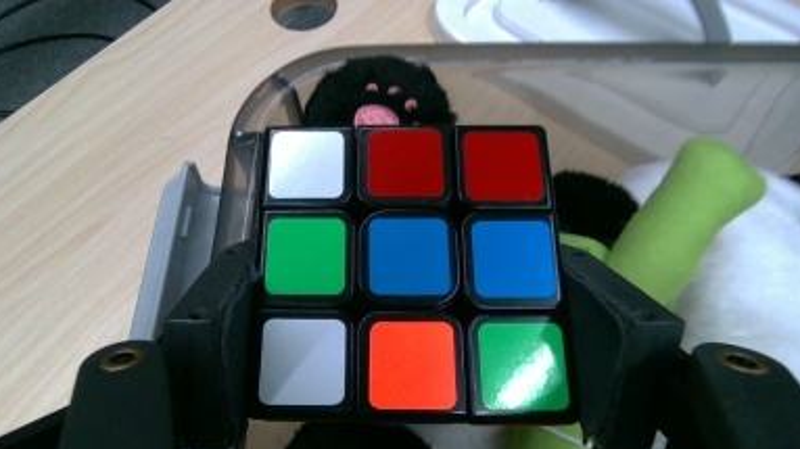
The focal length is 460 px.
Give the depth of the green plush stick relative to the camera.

The green plush stick has a depth from the camera of 10.8cm.

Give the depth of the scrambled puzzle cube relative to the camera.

The scrambled puzzle cube has a depth from the camera of 8.8cm.

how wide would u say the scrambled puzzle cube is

For the scrambled puzzle cube, the width is 5.7cm.

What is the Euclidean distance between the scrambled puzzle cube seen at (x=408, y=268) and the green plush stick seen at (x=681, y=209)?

A straight line from the scrambled puzzle cube to the green plush stick would be 7.2cm long.

